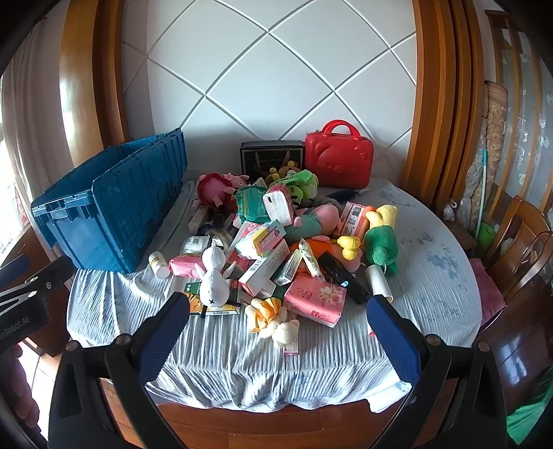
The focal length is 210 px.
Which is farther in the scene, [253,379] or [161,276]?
[161,276]

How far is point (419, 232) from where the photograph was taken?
65.9cm

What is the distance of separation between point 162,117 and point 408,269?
1223 millimetres

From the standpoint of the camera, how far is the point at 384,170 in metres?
1.063

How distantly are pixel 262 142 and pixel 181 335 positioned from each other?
2.792 feet

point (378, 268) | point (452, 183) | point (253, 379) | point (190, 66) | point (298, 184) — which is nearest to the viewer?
point (253, 379)

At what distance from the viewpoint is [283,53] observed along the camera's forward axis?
2.296 feet

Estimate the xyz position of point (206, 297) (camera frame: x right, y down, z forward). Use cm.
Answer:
(-13.4, 12.4, 38.3)

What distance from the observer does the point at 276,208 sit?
50.7cm

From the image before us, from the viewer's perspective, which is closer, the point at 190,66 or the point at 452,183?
the point at 190,66

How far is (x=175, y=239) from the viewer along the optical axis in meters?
0.656

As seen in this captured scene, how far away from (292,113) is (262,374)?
3.297 feet

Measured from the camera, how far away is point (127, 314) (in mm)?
418

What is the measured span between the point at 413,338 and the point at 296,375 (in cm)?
36.2

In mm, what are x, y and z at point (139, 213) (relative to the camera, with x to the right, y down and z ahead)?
(-380, -57, 501)

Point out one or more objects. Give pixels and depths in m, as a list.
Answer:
- small yellow-and-cream plush toy [272, 316]: 0.379 m
- green-and-yellow plush [382, 238]: 0.476 m
- soft pink tissue pack [316, 298]: 0.404 m

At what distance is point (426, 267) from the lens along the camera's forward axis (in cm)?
52.6

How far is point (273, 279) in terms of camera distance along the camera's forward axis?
463 mm
